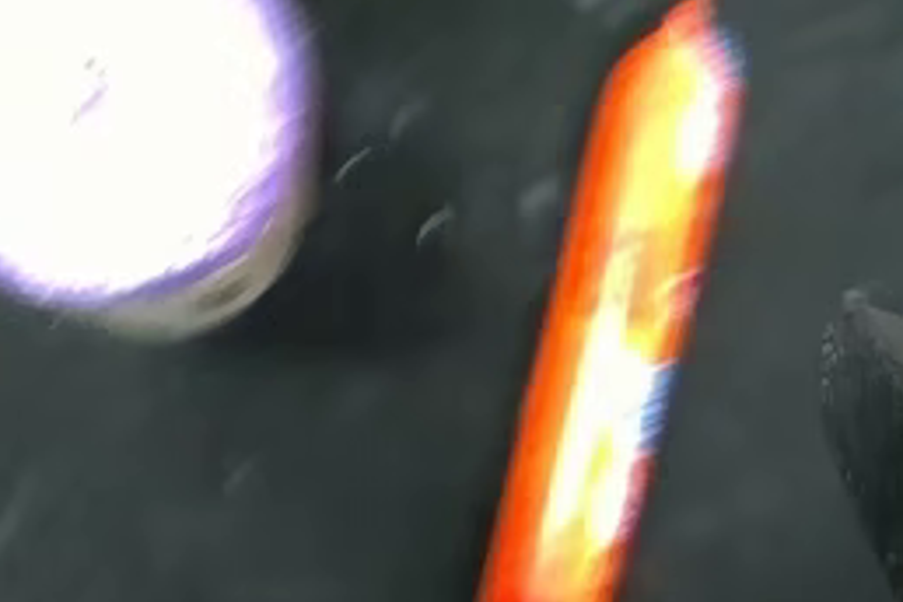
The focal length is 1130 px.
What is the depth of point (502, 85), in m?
0.290
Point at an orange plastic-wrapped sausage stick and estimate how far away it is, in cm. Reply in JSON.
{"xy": [649, 201], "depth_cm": 26.6}
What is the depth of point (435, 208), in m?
0.290
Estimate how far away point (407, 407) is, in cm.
29.0
